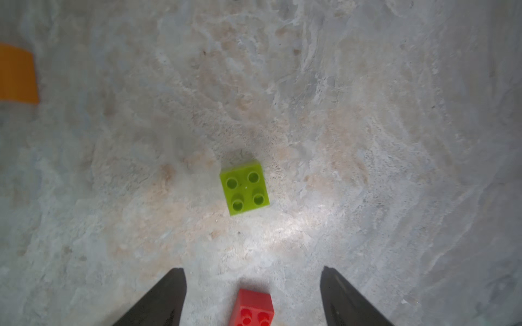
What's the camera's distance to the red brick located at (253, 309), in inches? Somewhere near 6.1 inches.
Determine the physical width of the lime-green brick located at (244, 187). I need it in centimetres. It's about 3.2 centimetres across.
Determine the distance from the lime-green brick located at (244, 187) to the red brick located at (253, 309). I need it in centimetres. Around 10.0 centimetres.
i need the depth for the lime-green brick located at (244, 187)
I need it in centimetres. The lime-green brick located at (244, 187) sits about 13.6 centimetres away.
